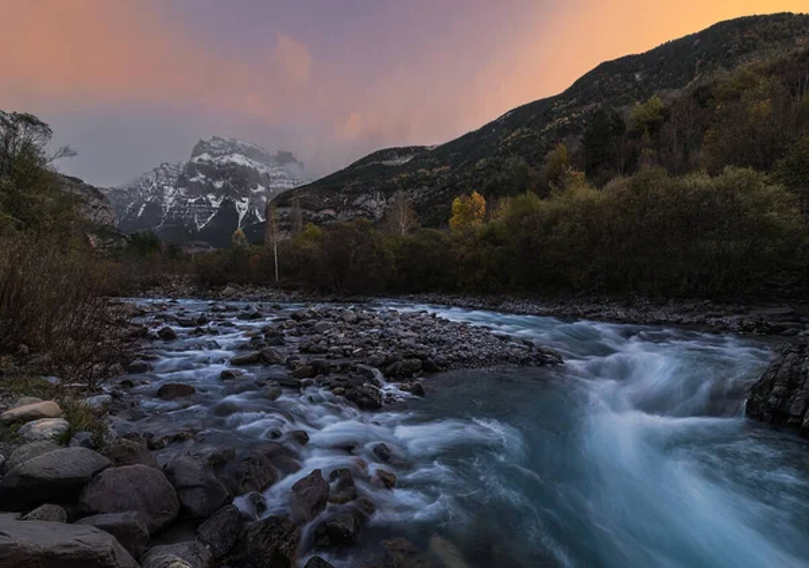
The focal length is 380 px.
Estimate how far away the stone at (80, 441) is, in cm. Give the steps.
Edge pixels: (69, 440), (96, 443)
Physical span: about 30.1 cm
Apparent span = sqrt((96 - 69)^2 + (443 - 440)^2) = 27 px
Depth = focal length * physical span / apparent span = 380 * 30.1 / 27 = 423.6 cm
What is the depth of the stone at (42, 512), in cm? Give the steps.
Edge pixels: (23, 515), (67, 519)
Physical span: about 35.4 cm
Apparent span = sqrt((67 - 23)^2 + (519 - 515)^2) = 44 px
Depth = focal length * physical span / apparent span = 380 * 35.4 / 44 = 305.7 cm
